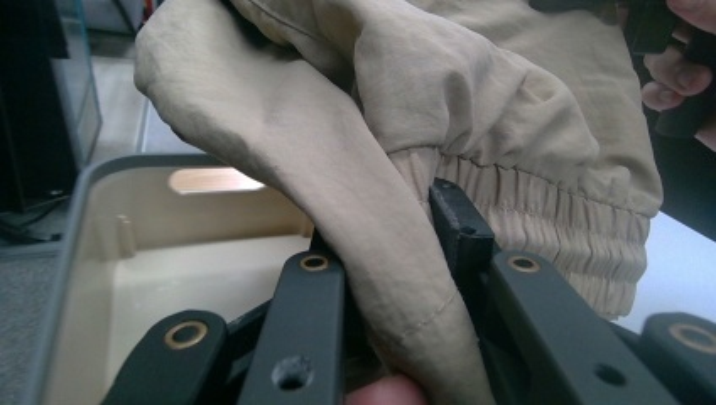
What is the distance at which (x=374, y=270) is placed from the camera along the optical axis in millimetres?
78

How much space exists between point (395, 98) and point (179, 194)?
0.289 m

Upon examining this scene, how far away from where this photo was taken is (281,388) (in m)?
0.050

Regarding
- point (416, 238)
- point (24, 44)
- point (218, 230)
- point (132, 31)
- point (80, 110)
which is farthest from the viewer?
point (132, 31)

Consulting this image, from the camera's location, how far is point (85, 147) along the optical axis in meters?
1.413

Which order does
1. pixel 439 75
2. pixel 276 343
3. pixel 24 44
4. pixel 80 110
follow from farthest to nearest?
pixel 80 110 > pixel 24 44 > pixel 439 75 > pixel 276 343

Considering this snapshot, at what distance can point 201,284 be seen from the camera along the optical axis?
0.326 metres

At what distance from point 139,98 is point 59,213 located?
1257mm

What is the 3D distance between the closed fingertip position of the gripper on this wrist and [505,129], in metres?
0.079

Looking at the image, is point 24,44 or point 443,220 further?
point 24,44

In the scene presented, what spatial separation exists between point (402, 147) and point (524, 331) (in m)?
0.058

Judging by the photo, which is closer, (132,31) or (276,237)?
(276,237)

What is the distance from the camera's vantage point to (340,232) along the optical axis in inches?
3.16

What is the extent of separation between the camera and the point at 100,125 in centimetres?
170.8

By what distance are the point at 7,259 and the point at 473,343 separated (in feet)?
4.827

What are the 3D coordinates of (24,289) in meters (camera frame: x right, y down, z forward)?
(-0.929, 0.242, 1.014)

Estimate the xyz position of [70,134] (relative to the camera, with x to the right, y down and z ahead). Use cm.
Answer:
(-96.0, -22.9, 121.2)

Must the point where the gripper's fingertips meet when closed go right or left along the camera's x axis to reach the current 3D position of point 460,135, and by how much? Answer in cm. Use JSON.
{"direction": "right", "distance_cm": 2.8}

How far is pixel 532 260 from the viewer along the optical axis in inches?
2.94

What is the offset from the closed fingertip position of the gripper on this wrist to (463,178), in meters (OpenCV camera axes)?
(0.035, -0.012, 0.043)

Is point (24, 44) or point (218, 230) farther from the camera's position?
point (24, 44)

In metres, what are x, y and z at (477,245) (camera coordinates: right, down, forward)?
(0.027, 0.010, 0.082)

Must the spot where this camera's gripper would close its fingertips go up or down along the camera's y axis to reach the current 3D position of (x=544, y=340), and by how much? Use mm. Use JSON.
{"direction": "down", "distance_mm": 19}

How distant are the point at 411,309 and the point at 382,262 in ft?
0.037

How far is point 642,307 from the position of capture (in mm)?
399

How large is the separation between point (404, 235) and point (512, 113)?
10.8 centimetres

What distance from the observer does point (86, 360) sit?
8.86 inches
